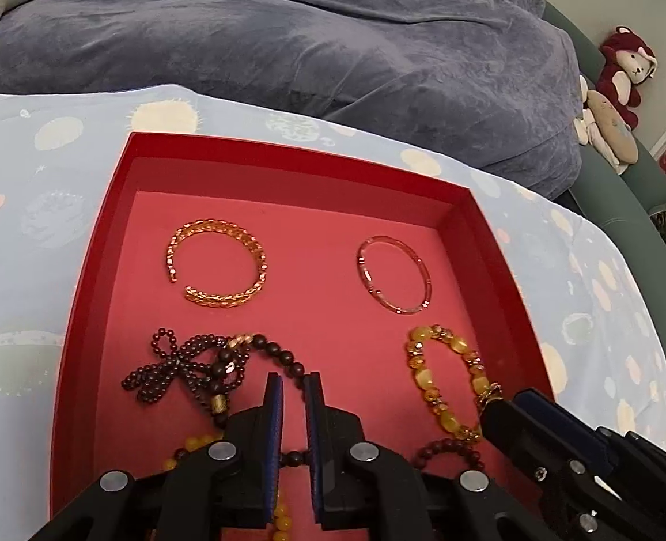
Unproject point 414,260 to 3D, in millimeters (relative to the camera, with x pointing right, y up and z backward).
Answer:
(60, 8, -257)

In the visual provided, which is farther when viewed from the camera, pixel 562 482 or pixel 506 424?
pixel 506 424

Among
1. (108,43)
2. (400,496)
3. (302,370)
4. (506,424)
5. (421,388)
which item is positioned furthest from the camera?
(108,43)

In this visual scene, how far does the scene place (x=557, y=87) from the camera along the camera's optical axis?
0.959 meters

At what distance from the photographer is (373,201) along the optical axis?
0.832 ft

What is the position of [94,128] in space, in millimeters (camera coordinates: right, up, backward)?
(-193, 122, -228)

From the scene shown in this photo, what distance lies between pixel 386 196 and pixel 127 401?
210 millimetres

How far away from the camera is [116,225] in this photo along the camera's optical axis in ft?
0.539

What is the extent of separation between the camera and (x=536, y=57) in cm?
93.4

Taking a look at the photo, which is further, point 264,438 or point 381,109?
point 381,109

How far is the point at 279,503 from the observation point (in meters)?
0.132

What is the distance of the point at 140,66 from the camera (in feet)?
1.750

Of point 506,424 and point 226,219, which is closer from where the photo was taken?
point 506,424

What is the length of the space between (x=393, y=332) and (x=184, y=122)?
236 millimetres

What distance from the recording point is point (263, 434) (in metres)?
0.083

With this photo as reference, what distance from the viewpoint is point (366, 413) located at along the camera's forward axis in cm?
17.7

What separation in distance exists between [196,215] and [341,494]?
0.617 ft

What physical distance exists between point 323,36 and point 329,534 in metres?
0.826

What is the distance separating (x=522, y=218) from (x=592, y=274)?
14.5cm

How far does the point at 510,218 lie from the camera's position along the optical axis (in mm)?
368

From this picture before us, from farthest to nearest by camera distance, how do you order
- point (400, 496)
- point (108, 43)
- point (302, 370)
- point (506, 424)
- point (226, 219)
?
1. point (108, 43)
2. point (226, 219)
3. point (302, 370)
4. point (506, 424)
5. point (400, 496)

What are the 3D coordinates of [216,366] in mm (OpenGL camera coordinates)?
(-53, -44, -153)

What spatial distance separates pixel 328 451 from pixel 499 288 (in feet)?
0.611
